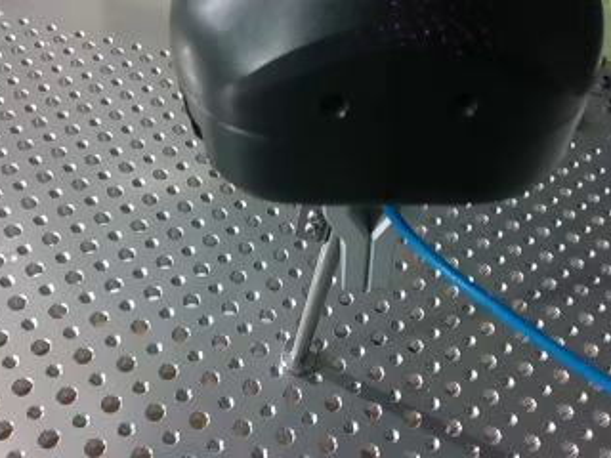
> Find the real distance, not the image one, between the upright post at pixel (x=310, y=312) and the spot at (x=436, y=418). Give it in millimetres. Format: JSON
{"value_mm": 91}
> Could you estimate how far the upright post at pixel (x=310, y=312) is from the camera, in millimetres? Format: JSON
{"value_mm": 248}
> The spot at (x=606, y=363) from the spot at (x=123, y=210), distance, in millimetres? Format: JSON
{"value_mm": 283}
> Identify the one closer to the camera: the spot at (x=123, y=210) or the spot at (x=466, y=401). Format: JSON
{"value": "spot at (x=466, y=401)"}
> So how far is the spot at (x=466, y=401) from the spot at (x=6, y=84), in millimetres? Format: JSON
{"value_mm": 335}
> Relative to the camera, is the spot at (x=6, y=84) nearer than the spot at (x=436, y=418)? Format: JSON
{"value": false}
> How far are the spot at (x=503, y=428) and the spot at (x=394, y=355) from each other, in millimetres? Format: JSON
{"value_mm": 63}
